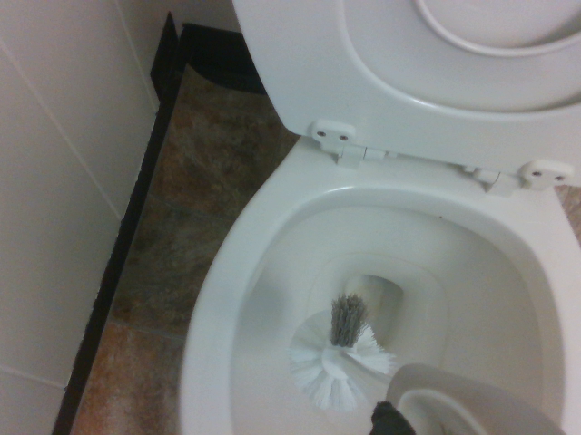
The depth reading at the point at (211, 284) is 466 millimeters.
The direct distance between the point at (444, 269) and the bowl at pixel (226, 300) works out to 299 millimeters.
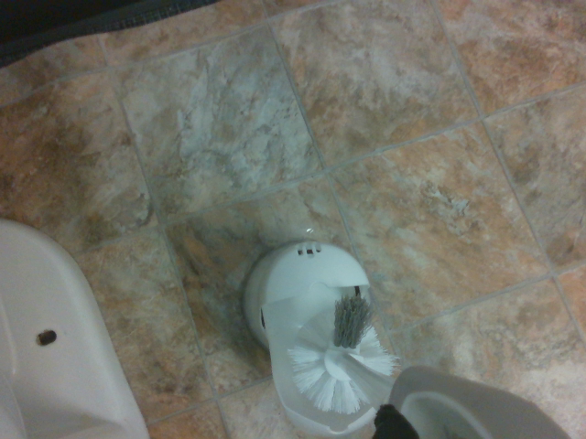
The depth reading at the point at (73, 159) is 624 millimeters.
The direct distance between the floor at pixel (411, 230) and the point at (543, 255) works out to 147 millimeters.
